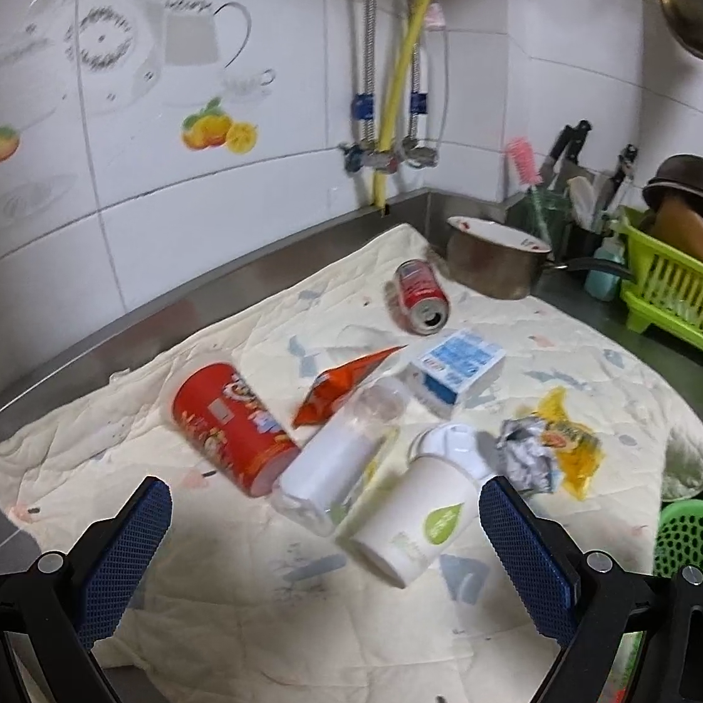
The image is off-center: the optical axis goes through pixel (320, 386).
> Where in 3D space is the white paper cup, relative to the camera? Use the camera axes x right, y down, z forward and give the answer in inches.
(2.3, 3.6, 9.4)
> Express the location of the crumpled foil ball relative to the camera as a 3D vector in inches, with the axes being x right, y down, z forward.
(6.5, 2.8, 11.1)
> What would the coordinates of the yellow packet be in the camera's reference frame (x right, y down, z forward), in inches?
(8.3, 2.3, 11.3)
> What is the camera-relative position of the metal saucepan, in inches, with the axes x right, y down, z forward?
(10.4, -6.5, 21.5)
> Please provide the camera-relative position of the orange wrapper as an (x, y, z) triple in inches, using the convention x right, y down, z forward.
(0.6, 0.4, 11.9)
